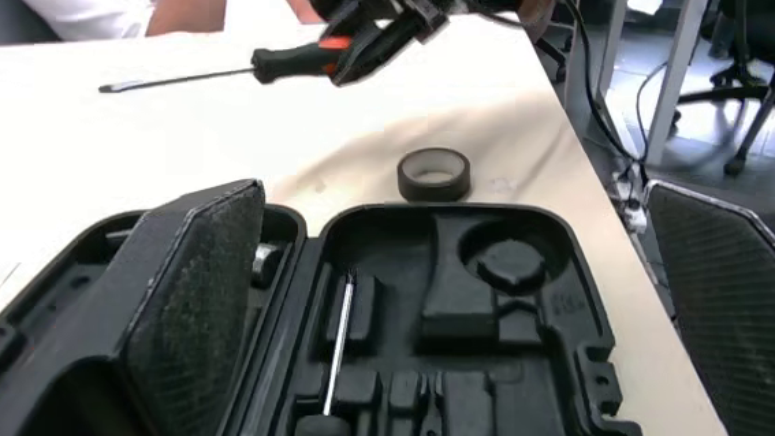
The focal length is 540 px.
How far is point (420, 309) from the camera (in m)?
0.266
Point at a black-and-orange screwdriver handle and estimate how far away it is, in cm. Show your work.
Pixel: (313, 59)
Edge pixels: (254, 68), (340, 54)
Size in the image = sqrt((340 - 254)^2 + (68 - 54)^2) = 87 px
True size: about 5.4 cm
Distance from the camera = focal length * true size / size in the image = 540 * 5.4 / 87 = 33.5 cm
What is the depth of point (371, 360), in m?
0.243
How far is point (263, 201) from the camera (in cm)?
10.1
